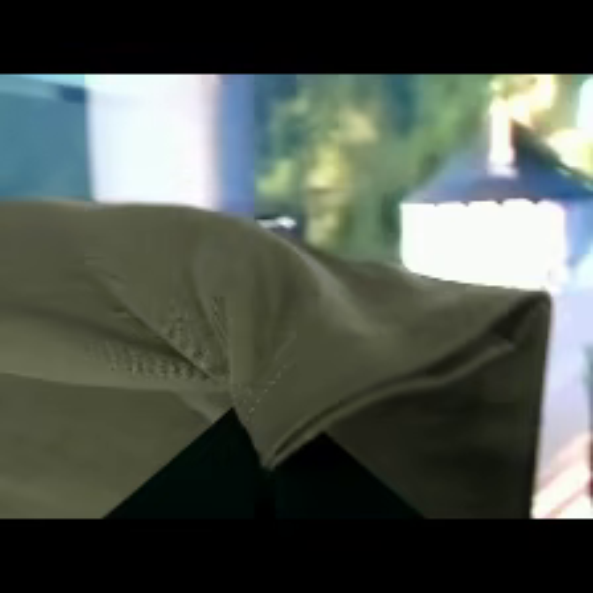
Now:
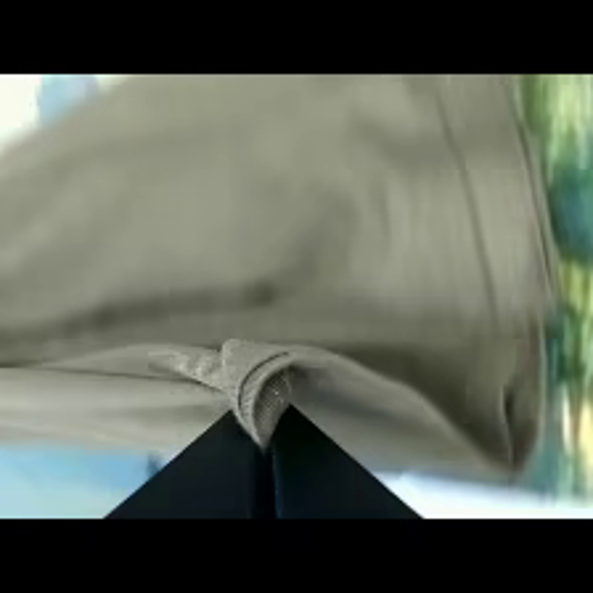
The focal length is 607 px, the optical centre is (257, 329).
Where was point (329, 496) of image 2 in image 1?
on the gripper
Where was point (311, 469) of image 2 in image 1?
on the gripper
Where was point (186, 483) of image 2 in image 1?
on the gripper
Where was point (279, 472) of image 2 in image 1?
on the gripper
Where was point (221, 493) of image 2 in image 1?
on the gripper
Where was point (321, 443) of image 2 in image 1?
on the gripper
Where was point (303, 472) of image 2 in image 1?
on the gripper
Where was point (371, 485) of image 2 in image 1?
on the gripper
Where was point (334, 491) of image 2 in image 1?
on the gripper
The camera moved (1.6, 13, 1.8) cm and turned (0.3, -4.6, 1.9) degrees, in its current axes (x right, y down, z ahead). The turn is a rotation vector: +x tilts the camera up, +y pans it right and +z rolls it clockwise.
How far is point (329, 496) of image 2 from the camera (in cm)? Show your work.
Same point in image 1: it moves with the camera, so can't triangulate
Estimated depth ≈ 12.8 cm
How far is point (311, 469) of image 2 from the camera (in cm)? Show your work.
Same point in image 1: it moves with the camera, so can't triangulate
Estimated depth ≈ 13.9 cm
